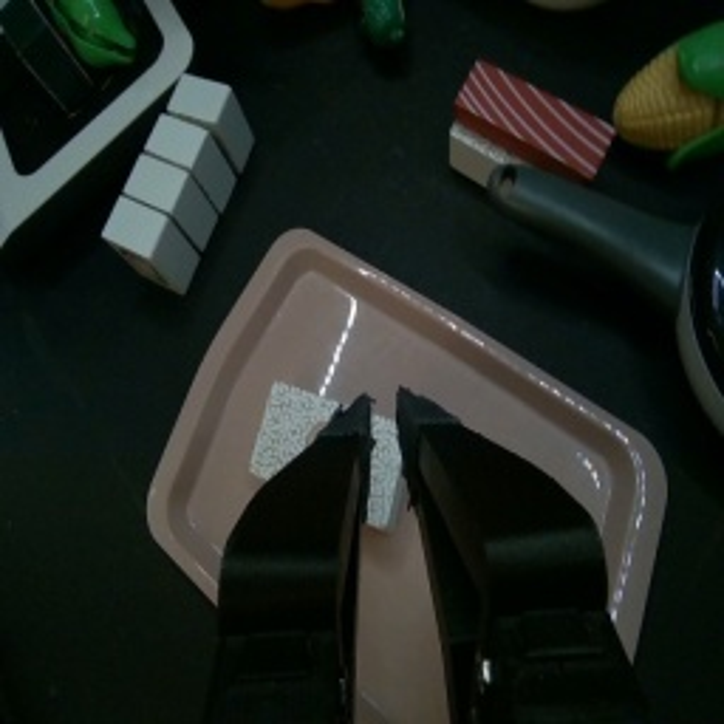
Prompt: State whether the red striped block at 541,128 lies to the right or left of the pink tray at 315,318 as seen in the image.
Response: right

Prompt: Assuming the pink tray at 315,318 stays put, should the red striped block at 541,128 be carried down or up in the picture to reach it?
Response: down

